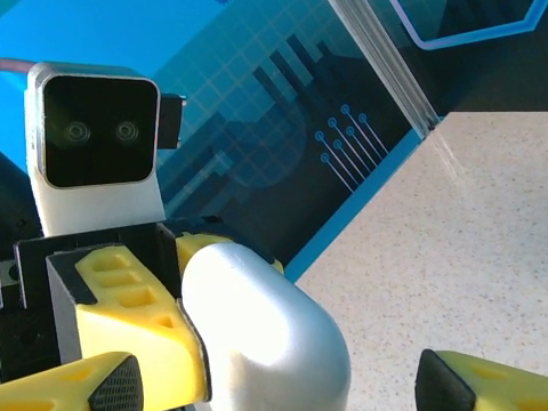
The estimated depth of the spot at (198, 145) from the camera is 30 in.
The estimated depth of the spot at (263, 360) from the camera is 4 in.
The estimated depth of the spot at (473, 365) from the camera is 3 in.
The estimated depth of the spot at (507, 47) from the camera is 26 in.
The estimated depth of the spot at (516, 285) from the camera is 20 in.
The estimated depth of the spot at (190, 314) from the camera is 5 in.
